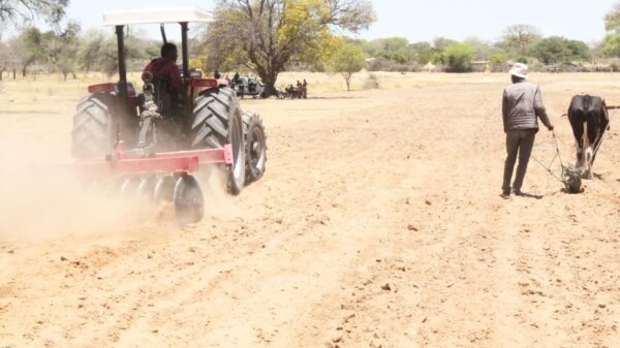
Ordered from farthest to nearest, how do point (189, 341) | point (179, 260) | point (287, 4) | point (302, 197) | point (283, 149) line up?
point (287, 4) > point (283, 149) > point (302, 197) > point (179, 260) > point (189, 341)

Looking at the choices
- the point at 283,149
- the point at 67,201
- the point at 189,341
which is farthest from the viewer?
the point at 283,149

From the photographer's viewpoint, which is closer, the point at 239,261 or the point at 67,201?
the point at 239,261

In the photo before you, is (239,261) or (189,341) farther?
(239,261)

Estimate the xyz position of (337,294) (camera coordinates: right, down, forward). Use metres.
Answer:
(0.18, 0.80, 4.97)

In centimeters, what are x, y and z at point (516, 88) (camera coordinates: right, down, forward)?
(236, -98, 859)

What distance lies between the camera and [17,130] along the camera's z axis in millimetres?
19000

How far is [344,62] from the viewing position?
5606 centimetres

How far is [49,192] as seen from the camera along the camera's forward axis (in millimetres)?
6828

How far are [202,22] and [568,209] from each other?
4.32 metres

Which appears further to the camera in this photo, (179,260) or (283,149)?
(283,149)

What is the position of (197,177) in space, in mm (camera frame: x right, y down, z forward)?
(-1137, 31, 7621)

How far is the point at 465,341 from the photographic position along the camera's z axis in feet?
13.8

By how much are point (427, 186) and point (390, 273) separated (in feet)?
13.2

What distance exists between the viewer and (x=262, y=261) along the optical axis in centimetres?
574

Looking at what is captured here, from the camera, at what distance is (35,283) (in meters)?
5.04

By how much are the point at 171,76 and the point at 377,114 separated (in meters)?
16.1

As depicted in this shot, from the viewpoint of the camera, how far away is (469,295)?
16.3 ft

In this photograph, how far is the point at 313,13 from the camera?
41.4 metres

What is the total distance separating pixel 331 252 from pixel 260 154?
160 inches

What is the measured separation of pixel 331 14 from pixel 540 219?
36.6 meters

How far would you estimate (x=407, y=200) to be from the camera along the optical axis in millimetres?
8258

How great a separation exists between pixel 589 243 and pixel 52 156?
8.47 meters
